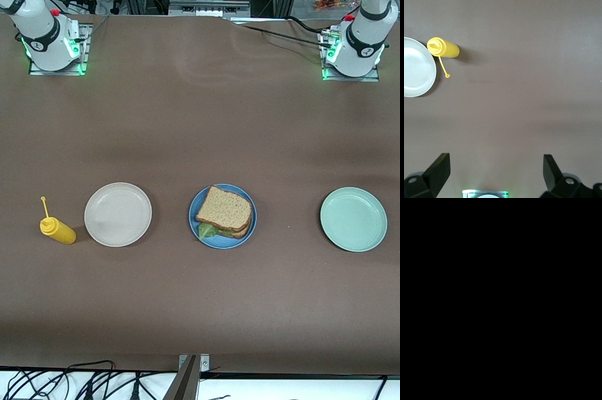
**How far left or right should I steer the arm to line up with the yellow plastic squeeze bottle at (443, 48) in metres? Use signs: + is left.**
0.155

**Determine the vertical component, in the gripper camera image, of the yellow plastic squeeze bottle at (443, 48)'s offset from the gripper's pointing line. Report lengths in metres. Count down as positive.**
-0.164

